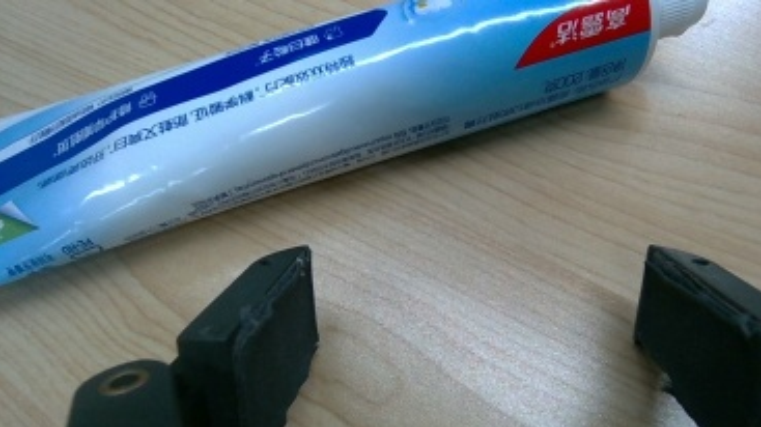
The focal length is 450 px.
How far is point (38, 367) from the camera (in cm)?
10.4
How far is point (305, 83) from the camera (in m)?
0.11
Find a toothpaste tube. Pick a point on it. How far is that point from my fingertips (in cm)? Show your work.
Where the fingertips would meet: pixel (472, 274), depth ≈ 11.2 cm
Toothpaste tube: pixel (127, 160), depth ≈ 10.4 cm
Forward = object depth − fingertip depth = 10.4 − 11.2 = -0.8 cm
Right of the fingertips ≈ -8.1 cm
Down from the fingertips ≈ -2.7 cm
Total distance = √(forward² + right² + down²) = √((-0.8)² + (-8.1)² + (-2.7)²) = 8.6 cm
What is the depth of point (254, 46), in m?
0.11
